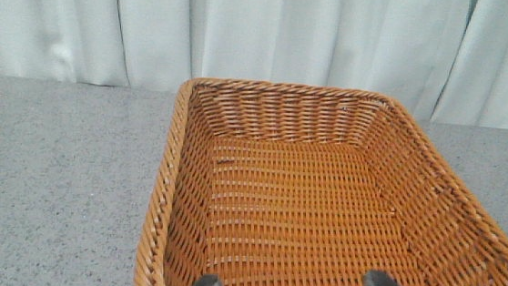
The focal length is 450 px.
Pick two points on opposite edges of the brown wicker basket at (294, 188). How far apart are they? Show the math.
Actual size ≈ 24.6 cm
Edges: (147, 211), (500, 229)
Size in pixels = √((500 - 147)² + (229 - 211)²) = 353 px
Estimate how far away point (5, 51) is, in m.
0.564
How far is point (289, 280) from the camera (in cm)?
33.2
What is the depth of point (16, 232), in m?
0.347
